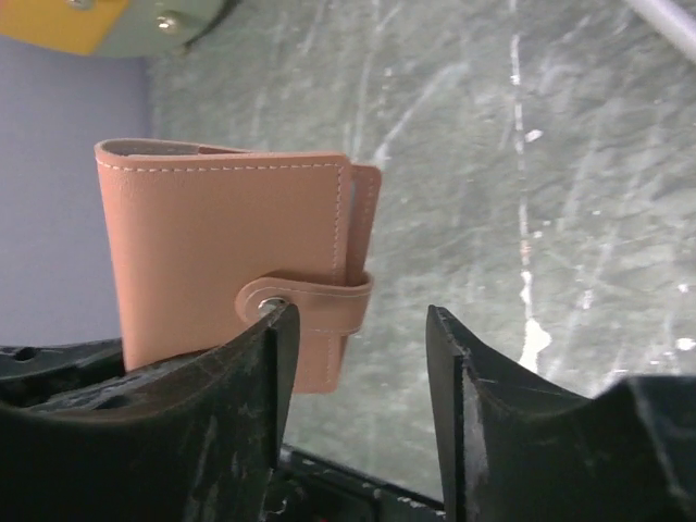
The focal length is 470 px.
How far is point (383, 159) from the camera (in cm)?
36.4
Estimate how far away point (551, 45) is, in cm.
27.5
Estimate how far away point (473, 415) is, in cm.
7.4
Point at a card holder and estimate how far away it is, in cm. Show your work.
Location: (238, 225)
Endpoints: (112, 258), (370, 276)
Apparent span = sqrt((370 - 112)**2 + (276 - 258)**2) = 259 px
Real span ~ 8.1 cm
Distance = focal length * real span / apparent span = 470 * 8.1 / 259 = 14.7 cm
